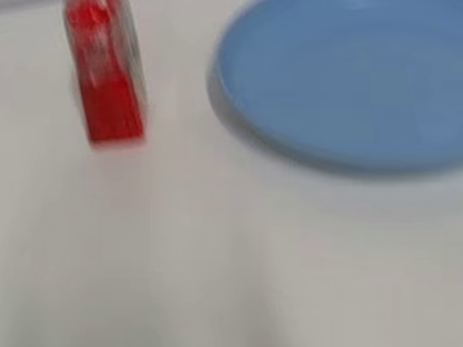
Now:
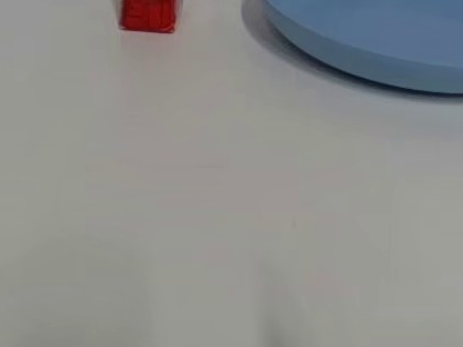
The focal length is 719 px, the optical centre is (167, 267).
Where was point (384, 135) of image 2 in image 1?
[371, 237]
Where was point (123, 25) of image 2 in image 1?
[92, 139]
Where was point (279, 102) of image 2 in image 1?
[260, 215]
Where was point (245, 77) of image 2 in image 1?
[223, 186]
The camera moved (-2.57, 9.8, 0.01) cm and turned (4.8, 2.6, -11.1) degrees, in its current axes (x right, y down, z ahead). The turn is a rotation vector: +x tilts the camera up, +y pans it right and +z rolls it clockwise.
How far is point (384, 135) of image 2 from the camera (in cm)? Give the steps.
In image 1: (371, 237)
Lens distortion: small
Corrected for the turn = (371, 237) rotated by (-4.8, -2.6, 11.1) degrees = (333, 333)
Shift in y = 333 - 135 = 198 px
Pixels from centre = 333 - 267 = 66 px
Depth = (focal length * move down - pixels from centre * move ahead) / shift = (719 * 9.8 - 66 * 0.01) / 198 = (7046.2 - 0.66) / 198 = 7045.54 / 198 = 35.6 cm
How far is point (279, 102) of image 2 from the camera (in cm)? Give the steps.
In image 1: (260, 215)
Lens distortion: small
Corrected for the turn = (260, 215) rotated by (-4.8, -2.6, 11.1) degrees = (229, 291)
Shift in y = 291 - 102 = 189 px
Pixels from centre = 291 - 267 = 24 px
Depth = (focal length * move down - pixels from centre * move ahead) / shift = (719 * 9.8 - 24 * 0.01) / 189 = (7046.2 - 0.24) / 189 = 7045.96 / 189 = 37.3 cm
